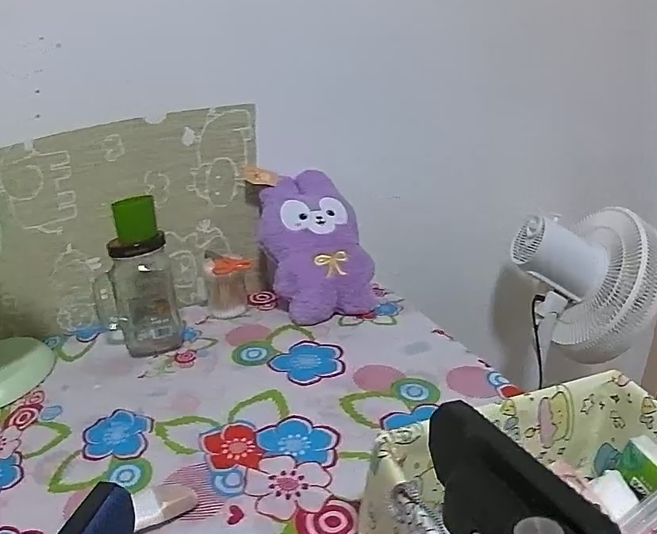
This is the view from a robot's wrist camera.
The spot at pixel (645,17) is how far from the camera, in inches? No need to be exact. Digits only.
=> 35
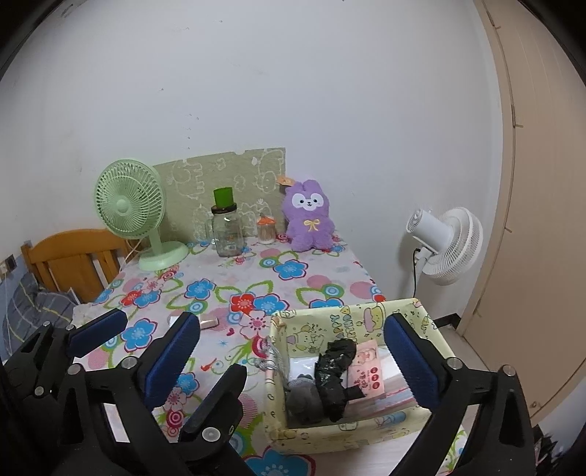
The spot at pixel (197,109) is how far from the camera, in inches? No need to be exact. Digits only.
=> 22
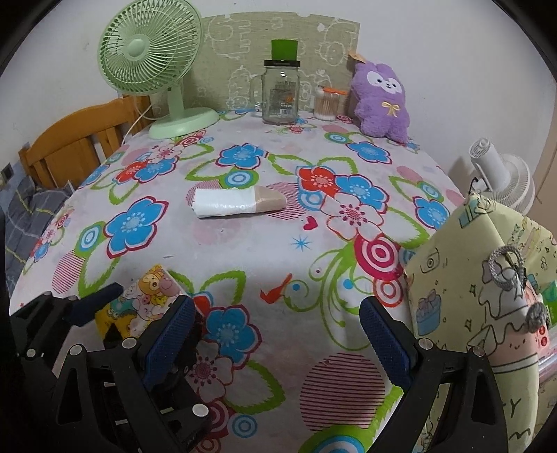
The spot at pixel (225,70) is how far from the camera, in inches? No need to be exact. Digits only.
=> 16
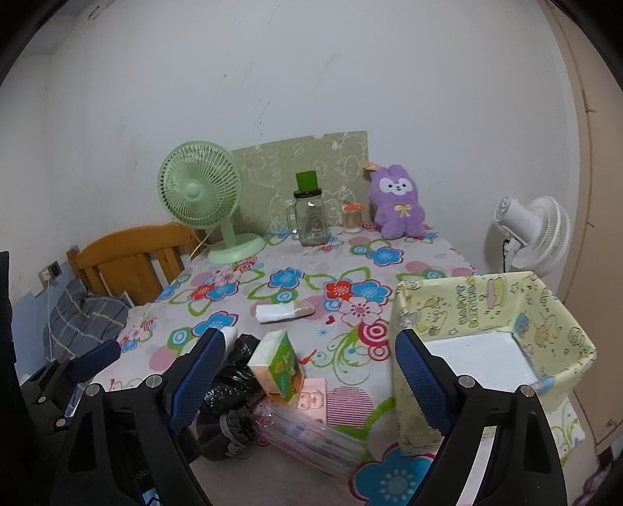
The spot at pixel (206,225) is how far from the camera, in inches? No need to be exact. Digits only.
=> 22
